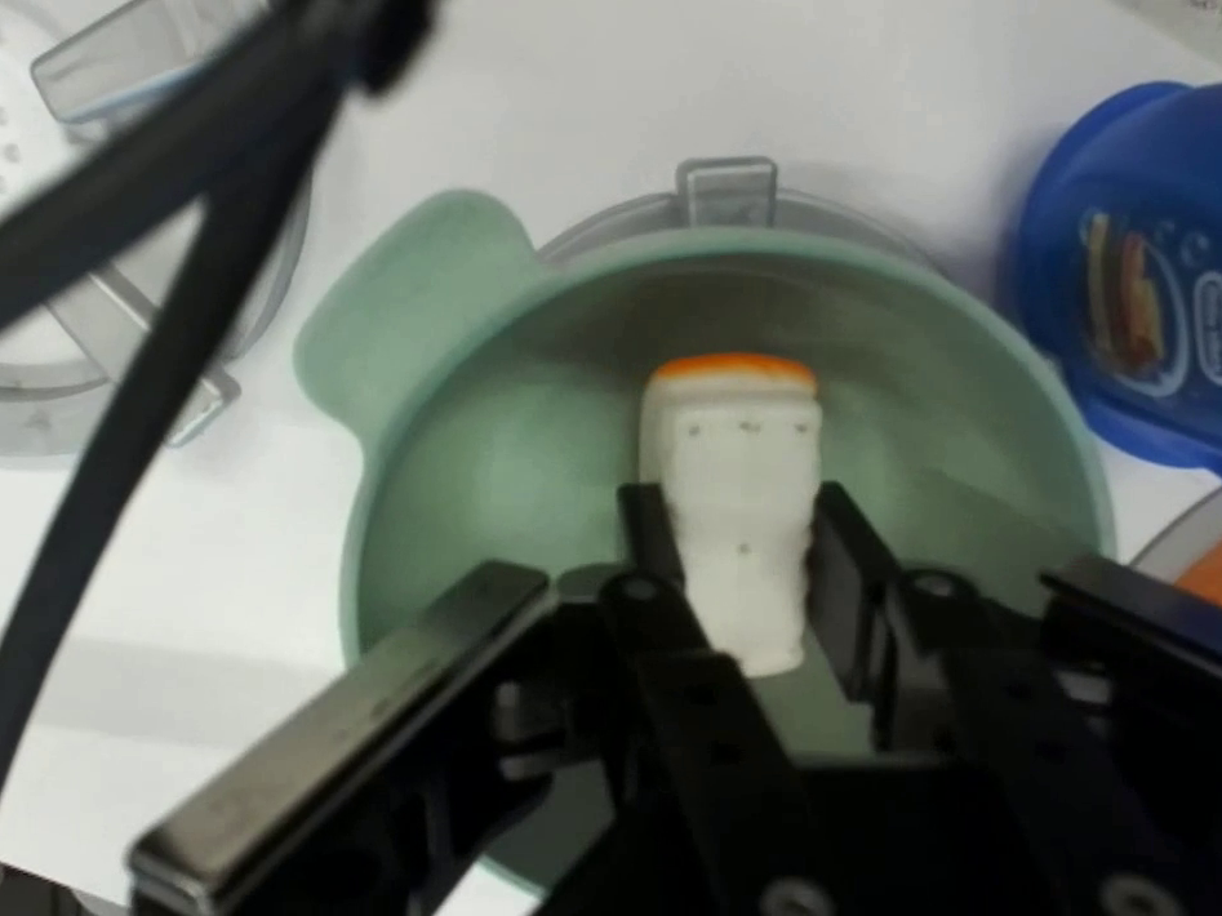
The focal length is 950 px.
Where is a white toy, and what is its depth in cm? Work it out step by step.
Location: (737, 466)
Opposite edges: (666, 515), (813, 517)
Span in the image = √((813 − 666)² + (517 − 515)²) = 147 px
Physical span ≈ 2.5 cm
Depth = focal length × physical span ÷ span in the image = 950 × 2.5 ÷ 147 = 16.2 cm
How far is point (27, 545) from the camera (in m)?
0.221
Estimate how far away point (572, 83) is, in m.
0.194
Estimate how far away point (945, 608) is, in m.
0.122
